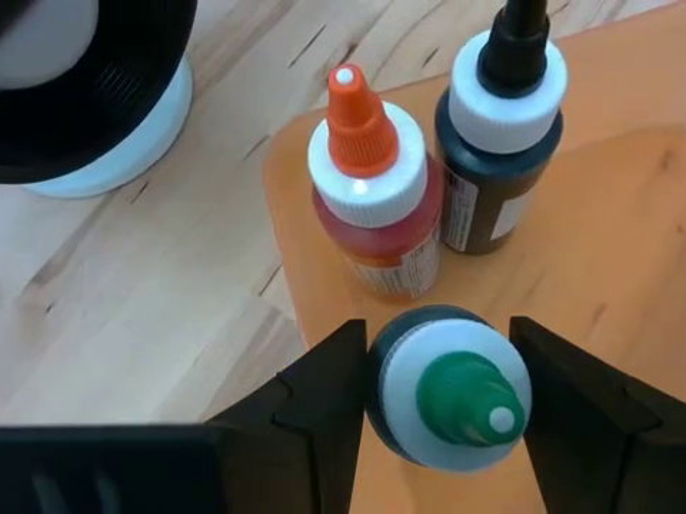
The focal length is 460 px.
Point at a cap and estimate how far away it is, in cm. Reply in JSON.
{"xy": [472, 411], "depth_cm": 7.3}
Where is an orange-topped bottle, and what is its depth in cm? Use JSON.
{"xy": [376, 176], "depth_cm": 10.1}
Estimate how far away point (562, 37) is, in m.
0.228
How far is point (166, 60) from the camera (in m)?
0.174
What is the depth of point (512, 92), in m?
0.104
